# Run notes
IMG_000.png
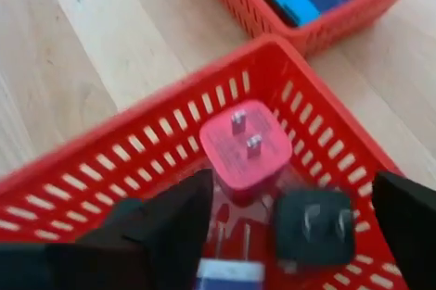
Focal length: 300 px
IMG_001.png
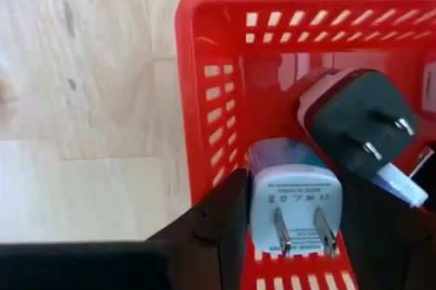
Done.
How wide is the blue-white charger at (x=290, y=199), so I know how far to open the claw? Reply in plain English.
Maybe 2.8cm.
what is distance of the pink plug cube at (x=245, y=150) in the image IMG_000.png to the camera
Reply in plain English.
Around 12.7cm.
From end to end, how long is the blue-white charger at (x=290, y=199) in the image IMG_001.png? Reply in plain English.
I make the blue-white charger at (x=290, y=199) in the image IMG_001.png about 3.9cm.
